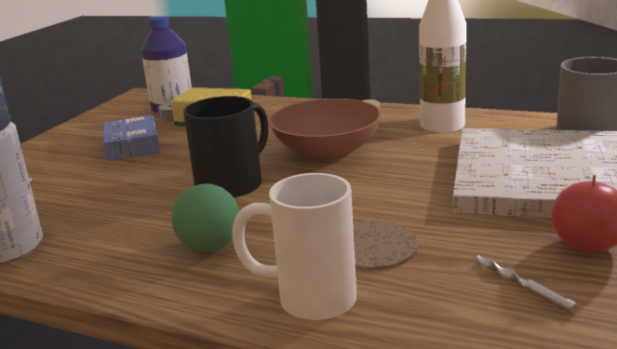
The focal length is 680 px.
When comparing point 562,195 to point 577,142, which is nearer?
point 562,195

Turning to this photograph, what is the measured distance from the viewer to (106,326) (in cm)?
59.3

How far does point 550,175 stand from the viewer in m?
0.73

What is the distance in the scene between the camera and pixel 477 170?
2.464 feet

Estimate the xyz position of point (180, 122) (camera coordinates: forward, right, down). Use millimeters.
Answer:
(1018, -192, -78)

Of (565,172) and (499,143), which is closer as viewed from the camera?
(565,172)

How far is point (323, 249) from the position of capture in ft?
1.75

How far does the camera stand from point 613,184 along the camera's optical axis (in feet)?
2.29

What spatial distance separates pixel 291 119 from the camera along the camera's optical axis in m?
0.93

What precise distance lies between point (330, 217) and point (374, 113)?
39.3cm

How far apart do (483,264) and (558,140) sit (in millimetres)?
274

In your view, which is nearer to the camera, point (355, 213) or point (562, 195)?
point (562, 195)

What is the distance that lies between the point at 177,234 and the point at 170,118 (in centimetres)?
42.6

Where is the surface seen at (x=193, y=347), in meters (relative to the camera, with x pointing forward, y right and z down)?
(0.559, -0.094, 0.141)

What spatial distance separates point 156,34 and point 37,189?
0.33 meters

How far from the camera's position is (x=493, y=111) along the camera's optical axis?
0.98 m

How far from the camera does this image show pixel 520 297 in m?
0.57
